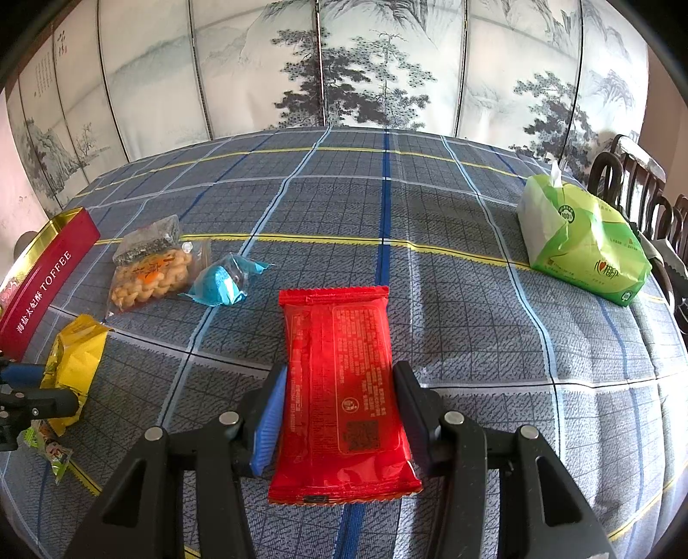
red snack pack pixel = 342,387
